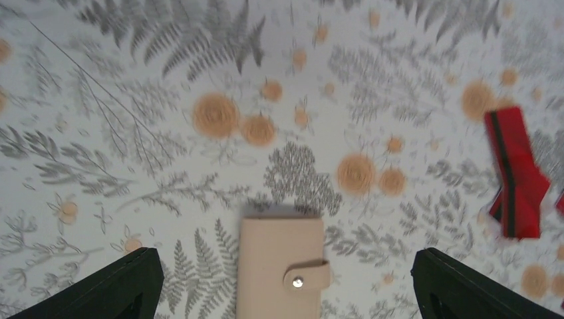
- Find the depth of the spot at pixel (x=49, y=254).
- The z-distance from the camera to the spot at pixel (x=49, y=254) is 0.225 m.
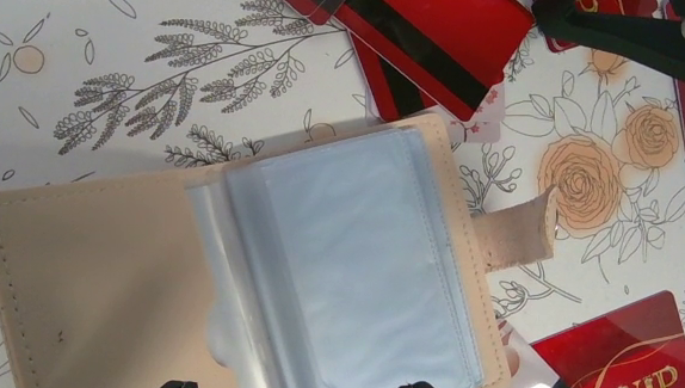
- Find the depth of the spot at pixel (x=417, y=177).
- The z-distance from the camera to the spot at pixel (x=417, y=177) is 0.185 m.
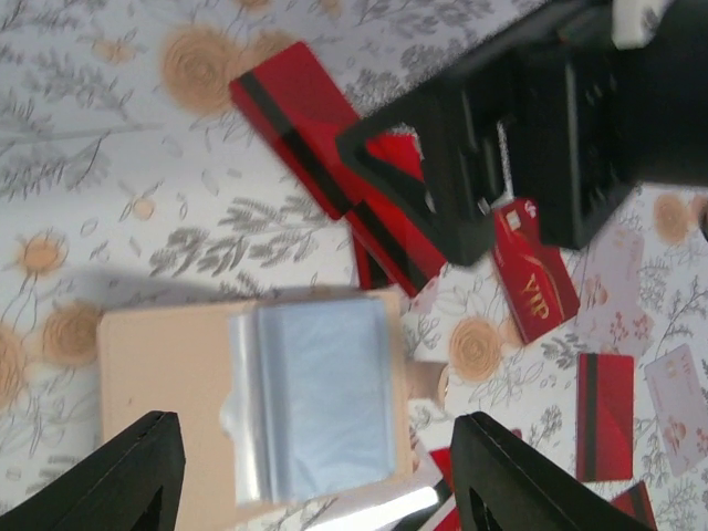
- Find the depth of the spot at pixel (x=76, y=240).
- The z-distance from the camera to the spot at pixel (x=76, y=240) is 0.204 m.
